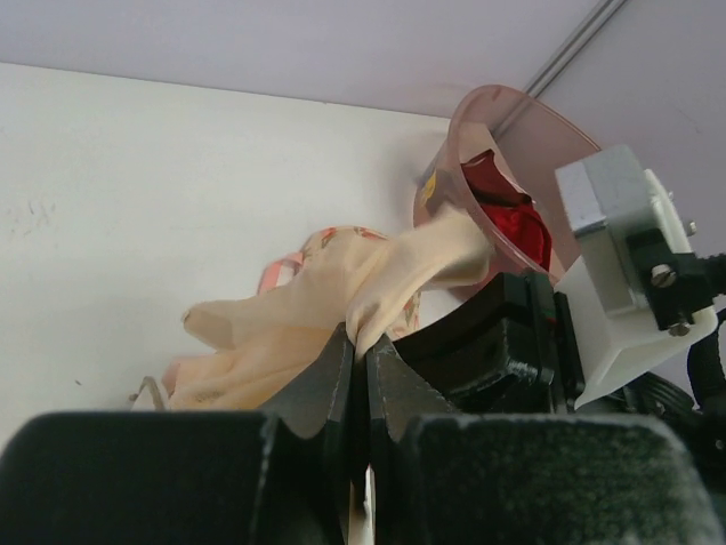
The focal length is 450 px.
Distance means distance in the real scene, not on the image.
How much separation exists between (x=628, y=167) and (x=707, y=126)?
746 mm

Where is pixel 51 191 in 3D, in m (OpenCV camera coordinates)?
(-0.356, -0.093, 0.510)

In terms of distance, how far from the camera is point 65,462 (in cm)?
3.2

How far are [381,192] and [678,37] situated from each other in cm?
53.3

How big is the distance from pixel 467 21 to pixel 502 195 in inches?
11.61

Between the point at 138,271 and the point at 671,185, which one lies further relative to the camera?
the point at 671,185

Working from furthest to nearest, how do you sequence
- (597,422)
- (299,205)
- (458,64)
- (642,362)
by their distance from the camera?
(458,64), (299,205), (642,362), (597,422)

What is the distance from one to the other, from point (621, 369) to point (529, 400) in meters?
0.03

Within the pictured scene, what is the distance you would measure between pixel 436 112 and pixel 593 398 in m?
0.85

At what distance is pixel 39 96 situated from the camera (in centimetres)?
56.2

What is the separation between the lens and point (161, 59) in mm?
632

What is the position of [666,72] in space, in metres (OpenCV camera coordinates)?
(0.499, -0.329, 0.731)

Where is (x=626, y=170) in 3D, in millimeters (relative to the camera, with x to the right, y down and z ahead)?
(78, -30, 132)

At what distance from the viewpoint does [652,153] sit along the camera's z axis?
0.76m

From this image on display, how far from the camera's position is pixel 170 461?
32 millimetres

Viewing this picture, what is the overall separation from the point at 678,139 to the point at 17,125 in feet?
3.11

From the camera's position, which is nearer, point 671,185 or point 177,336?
point 177,336

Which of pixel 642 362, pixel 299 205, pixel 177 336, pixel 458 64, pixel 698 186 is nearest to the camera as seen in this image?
pixel 642 362

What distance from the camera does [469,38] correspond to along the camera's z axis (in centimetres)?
76.7

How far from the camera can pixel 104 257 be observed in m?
0.50

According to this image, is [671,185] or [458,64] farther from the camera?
[458,64]

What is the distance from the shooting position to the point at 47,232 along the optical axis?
48.6 cm

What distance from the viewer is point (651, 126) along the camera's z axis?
75.6 cm
